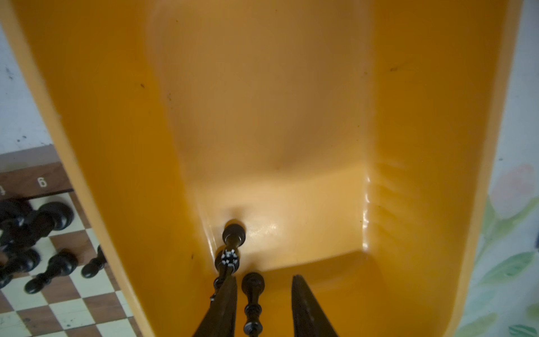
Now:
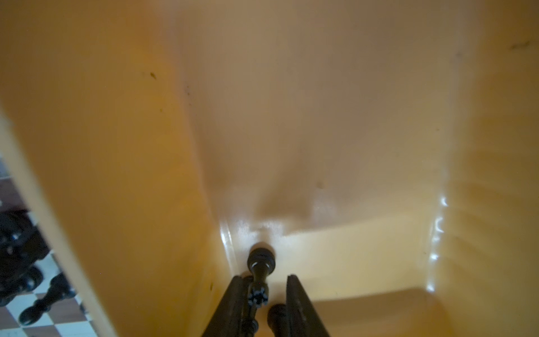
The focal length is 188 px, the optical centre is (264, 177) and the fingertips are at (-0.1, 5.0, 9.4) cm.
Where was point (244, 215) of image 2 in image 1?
[218, 198]
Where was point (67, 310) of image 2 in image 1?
[62, 289]
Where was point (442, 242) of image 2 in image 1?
[370, 210]
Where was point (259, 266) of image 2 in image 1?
[232, 237]
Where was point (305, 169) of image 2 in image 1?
[264, 157]
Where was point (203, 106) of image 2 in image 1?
[183, 110]
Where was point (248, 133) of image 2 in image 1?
[219, 130]
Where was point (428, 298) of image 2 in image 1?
[366, 258]
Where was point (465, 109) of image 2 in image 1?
[373, 111]
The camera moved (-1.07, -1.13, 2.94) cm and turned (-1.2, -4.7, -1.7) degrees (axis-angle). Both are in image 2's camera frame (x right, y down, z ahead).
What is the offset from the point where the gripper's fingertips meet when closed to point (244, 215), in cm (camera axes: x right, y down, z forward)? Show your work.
Same point in image 1: (218, 198)
Lens distortion: small
With the camera's turn undone = (218, 198) rotated by (1.2, 4.7, 1.7) degrees = (234, 193)
Shift in y = 193 − 215 = -22 px
Pixels from centre = 193 − 177 = 16 px
Depth = (focal length × move down − pixels from centre × move ahead) / shift = (188 × (-1.13) − 16 × 2.94) / (-22) = (-212.44 − 47.04) / (-22) = -259.48 / (-22) = 11.8 cm
Right of the camera ≈ -1.3 cm
Down from the camera ≈ 2.2 cm
From the fingertips = (right, down, depth) − fingertips = (-1.3, 2.2, 11.8) − (-0.1, 5.0, 9.4) = (-1.2, -2.8, 2.4) cm
Between the fingers? no
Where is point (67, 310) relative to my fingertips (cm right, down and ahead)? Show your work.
Same point in image 1: (62, 289)
Lens distortion: small
With the camera's turn undone = (62, 289) rotated by (1.2, 4.7, 1.7) degrees = (92, 270)
Shift in y = 270 − 310 = -40 px
Pixels from centre = 270 − 177 = 93 px
Depth = (focal length × move down − pixels from centre × move ahead) / shift = (188 × (-1.13) − 93 × 2.94) / (-40) = (-212.44 − 273.42) / (-40) = -485.86 / (-40) = 12.1 cm
Right of the camera ≈ -12.7 cm
Down from the camera ≈ 8.0 cm
From the fingertips = (right, down, depth) − fingertips = (-12.7, 8.0, 12.1) − (-0.1, 5.0, 9.4) = (-12.6, 3.0, 2.7) cm
Between the fingers? no
